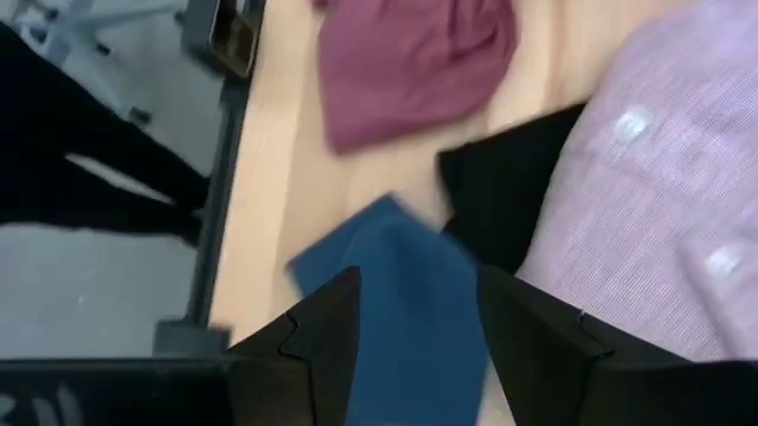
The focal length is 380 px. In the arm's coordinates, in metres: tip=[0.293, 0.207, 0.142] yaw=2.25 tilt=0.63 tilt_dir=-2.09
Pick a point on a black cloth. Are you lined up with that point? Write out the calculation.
Black cloth: at (495, 170)
Where the gripper would land, going straight down: (447, 289)
Error right in the image: about 0.029 m
Error up in the image: about 0.072 m
Image right, in the arm's axes = (cos(yaw), sin(yaw)) = (cos(2.25), sin(2.25)) = (-0.628, 0.778)
Image up, in the arm's axes = (-sin(yaw), cos(yaw)) = (-0.778, -0.628)
Move = error right * image right + error up * image up = 0.029 * (-0.628, 0.778) + 0.072 * (-0.778, -0.628) = (-0.074, -0.023) m
Target = tip + move = (0.293, 0.207) + (-0.074, -0.023) = (0.219, 0.184) m
Length of the move = sqrt((-0.074)^2 + (-0.023)^2) = 0.077 m
Lined up (within 0.02 m)? 0.077 >= 0.02, so no
